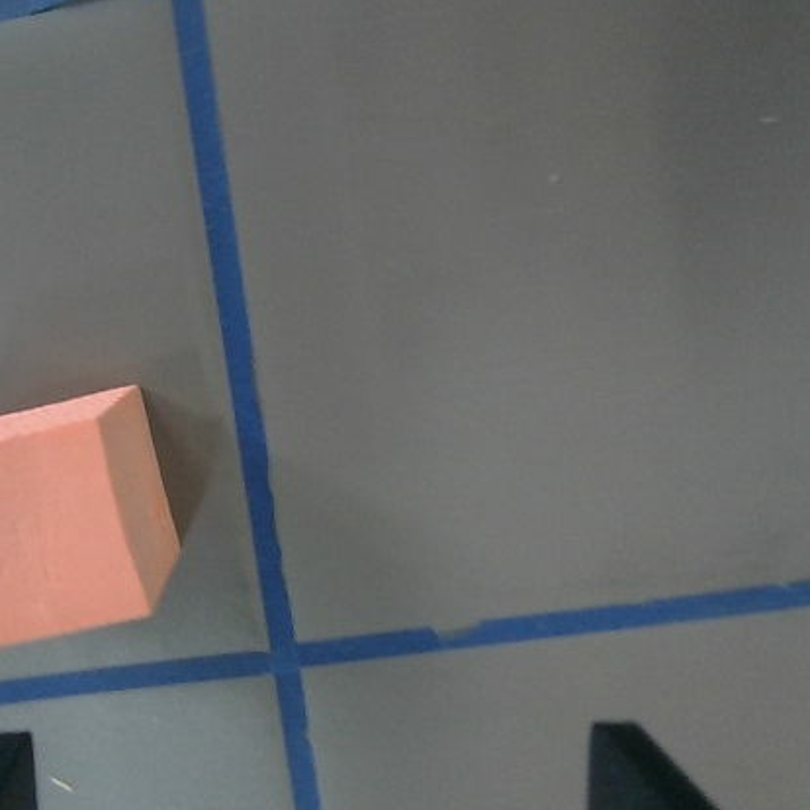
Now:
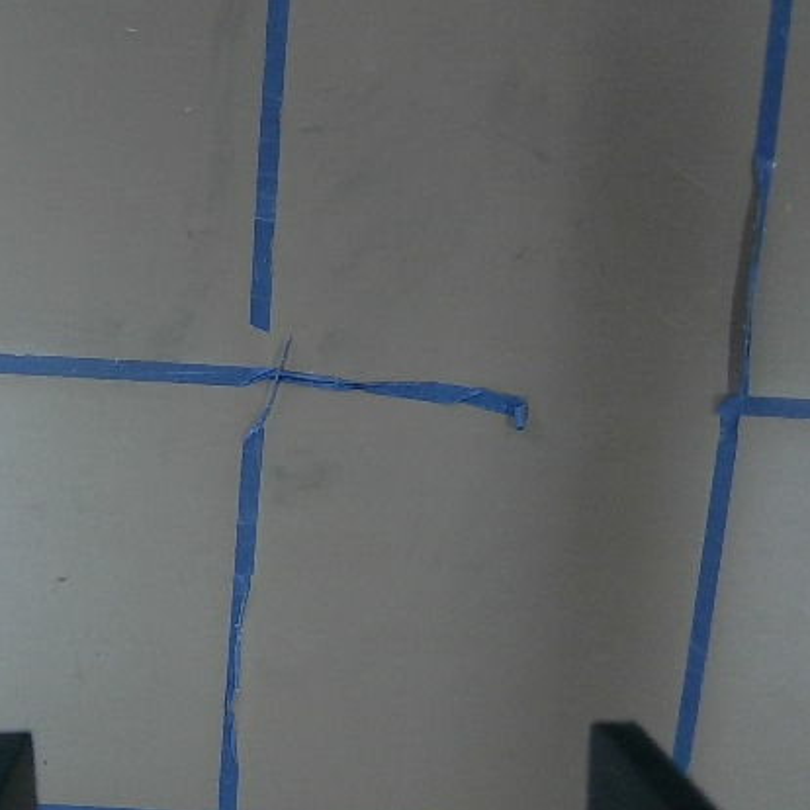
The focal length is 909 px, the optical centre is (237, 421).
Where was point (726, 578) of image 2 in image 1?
out of view
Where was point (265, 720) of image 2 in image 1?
out of view
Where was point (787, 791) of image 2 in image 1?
out of view
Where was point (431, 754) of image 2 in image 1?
out of view
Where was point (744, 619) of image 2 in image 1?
out of view
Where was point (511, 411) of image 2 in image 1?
out of view
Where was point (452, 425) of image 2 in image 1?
out of view
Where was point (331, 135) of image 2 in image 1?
out of view
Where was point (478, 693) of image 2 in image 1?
out of view
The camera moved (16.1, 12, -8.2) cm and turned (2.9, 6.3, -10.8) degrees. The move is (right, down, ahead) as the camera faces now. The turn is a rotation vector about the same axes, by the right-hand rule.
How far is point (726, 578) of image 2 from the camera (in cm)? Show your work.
In image 1: out of view, so can't triangulate
Depth ≈ 46.7 cm
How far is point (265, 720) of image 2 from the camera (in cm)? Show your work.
In image 1: out of view, so can't triangulate
Depth ≈ 47.8 cm
